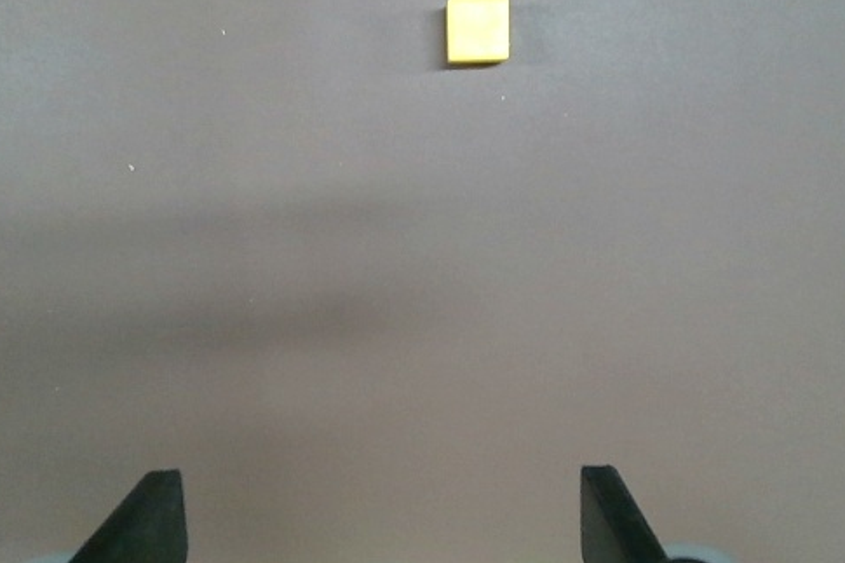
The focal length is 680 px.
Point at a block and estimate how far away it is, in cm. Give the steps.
Position in the image: (478, 30)
Endpoints: (445, 31), (511, 31)
Apparent size = 511 − 445 = 66 px
Real size ≈ 5.5 cm
Distance = focal length × real size ÷ apparent size = 680 × 5.5 ÷ 66 = 56.7 cm
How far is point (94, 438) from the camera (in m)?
0.69
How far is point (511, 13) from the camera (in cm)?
59.4
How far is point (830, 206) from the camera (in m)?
0.62
